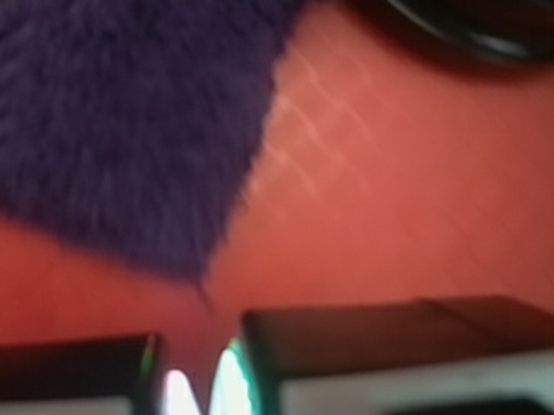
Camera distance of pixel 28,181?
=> 0.084 meters
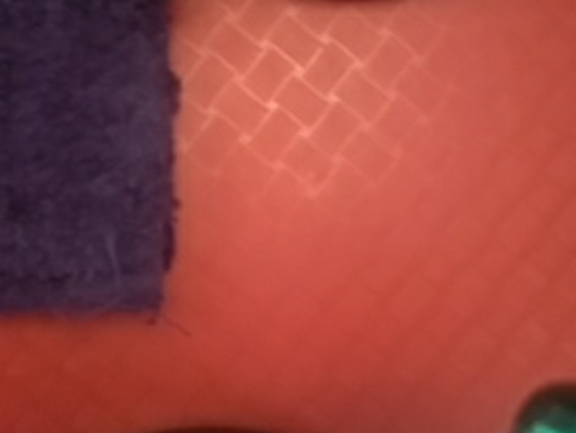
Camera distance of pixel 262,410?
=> 0.135 meters
